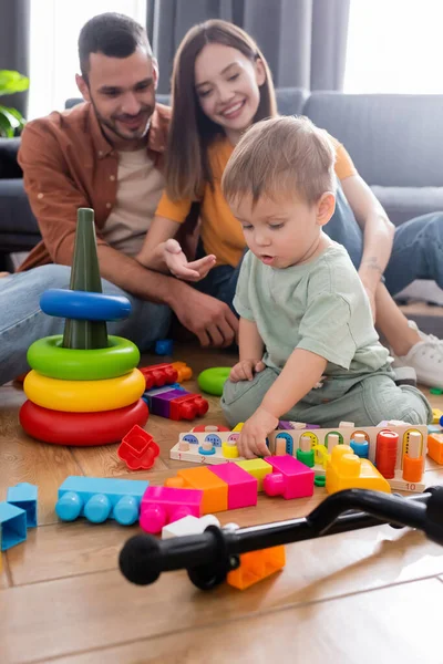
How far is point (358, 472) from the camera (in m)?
0.926
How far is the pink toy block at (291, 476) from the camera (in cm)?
94.3
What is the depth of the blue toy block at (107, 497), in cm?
86.5
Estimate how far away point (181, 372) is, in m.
1.536
